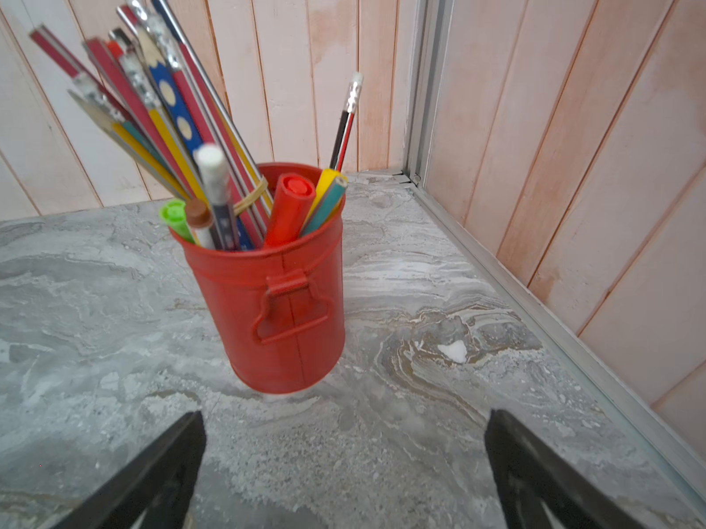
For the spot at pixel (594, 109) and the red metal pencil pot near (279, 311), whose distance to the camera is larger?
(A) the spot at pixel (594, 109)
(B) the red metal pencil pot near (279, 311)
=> (A)
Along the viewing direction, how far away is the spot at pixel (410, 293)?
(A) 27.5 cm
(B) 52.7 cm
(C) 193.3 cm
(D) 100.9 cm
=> (A)
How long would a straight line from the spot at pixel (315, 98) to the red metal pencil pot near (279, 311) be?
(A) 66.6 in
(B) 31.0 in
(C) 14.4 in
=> (C)
